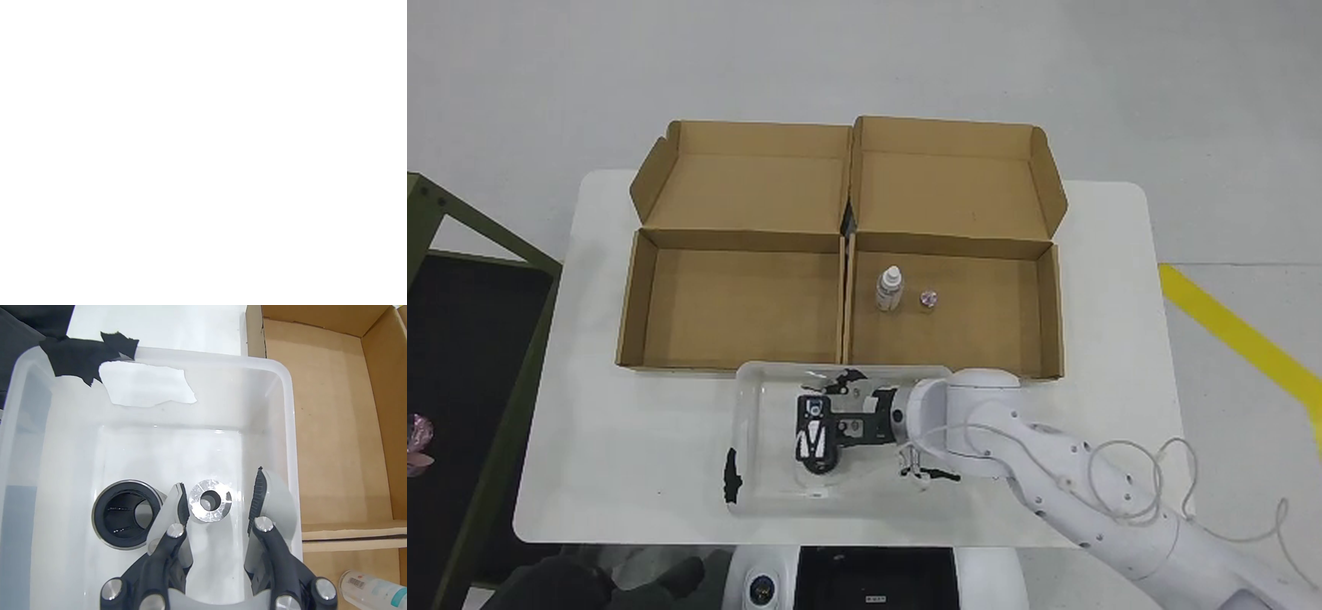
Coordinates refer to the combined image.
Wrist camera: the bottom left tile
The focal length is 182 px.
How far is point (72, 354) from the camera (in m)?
0.118
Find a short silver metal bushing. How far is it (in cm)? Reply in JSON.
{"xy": [211, 500], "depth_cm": 16.7}
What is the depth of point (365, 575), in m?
0.199
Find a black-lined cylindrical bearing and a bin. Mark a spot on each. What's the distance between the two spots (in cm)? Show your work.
Black-lined cylindrical bearing: at (123, 514), depth ≈ 15.6 cm
Bin: at (219, 361), depth ≈ 13.2 cm
Offset across the image ≈ 14.5 cm
Depth offset = 15.6 - 13.2 = 2.4 cm
Distance = √(offset across the image² + depth offset²) = √(14.5² + 2.4²) = 14.7 cm
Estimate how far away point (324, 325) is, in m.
0.268
